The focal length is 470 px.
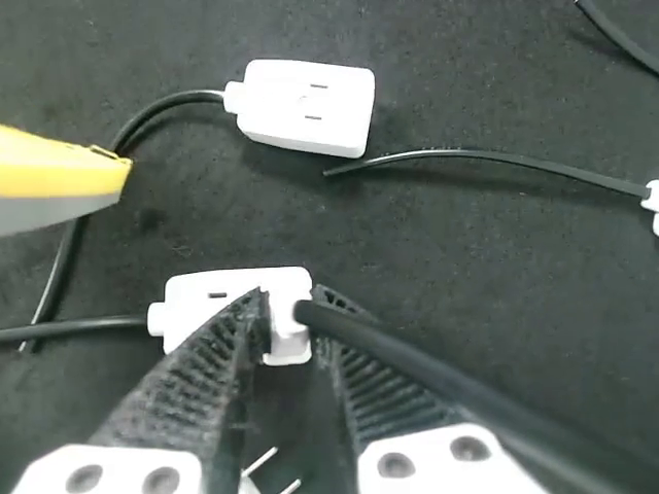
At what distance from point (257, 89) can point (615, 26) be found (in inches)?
6.51

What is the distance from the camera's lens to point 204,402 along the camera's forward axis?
8.9cm

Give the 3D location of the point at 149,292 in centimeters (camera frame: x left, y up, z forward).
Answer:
(6.3, -1.9, 17.1)

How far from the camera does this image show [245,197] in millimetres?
182

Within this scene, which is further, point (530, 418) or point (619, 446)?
point (619, 446)

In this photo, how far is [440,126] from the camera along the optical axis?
19.4cm

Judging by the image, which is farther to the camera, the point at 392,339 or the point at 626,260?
the point at 626,260

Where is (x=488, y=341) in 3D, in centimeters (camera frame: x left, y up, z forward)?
(-6.1, -3.7, 17.2)

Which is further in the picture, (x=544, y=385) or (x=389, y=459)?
(x=544, y=385)

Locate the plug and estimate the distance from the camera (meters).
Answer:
[285, 345], 0.128 meters

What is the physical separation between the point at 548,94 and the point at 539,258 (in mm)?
73

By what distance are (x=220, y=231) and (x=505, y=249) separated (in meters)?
0.110

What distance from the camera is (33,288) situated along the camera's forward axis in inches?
6.68

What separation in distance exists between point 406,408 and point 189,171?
0.131 metres

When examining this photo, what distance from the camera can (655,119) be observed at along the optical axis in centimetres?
20.0

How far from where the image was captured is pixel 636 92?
203mm

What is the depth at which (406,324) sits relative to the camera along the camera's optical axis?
0.564ft

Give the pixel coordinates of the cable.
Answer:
(432, 365)

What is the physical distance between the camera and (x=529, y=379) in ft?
0.555
